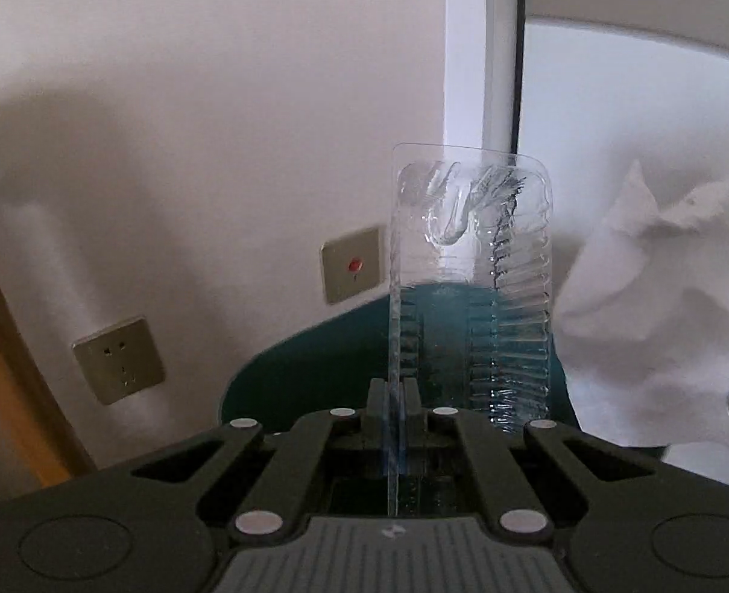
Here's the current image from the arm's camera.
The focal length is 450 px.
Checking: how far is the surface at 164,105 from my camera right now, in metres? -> Roughly 0.294 metres
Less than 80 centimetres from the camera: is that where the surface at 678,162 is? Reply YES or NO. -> YES
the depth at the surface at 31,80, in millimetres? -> Roughly 218 millimetres
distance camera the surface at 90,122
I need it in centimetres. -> Roughly 26.4 centimetres
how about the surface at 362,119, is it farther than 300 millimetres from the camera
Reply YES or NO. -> YES
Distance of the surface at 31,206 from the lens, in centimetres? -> Roughly 26.1 centimetres
